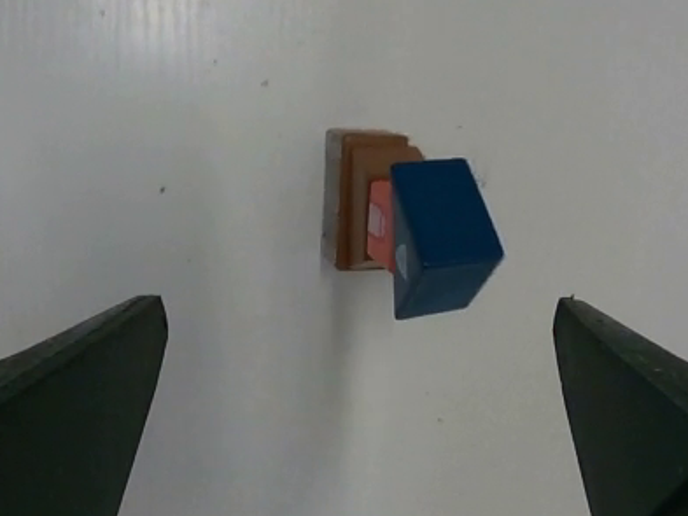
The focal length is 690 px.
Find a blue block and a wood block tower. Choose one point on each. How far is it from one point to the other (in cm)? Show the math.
Blue block: pixel (442, 237), depth ≈ 22.4 cm
Wood block tower: pixel (386, 210), depth ≈ 24.9 cm
Difference across the image ≈ 2.0 cm
Depth difference = 24.9 − 22.4 = 2.5 cm
Distance = √(difference across the image² + depth difference²) = √(2.0² + 2.5²) = 3.2 cm
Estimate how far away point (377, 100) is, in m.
0.318
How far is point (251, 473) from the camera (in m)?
0.337
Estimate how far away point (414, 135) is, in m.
0.326
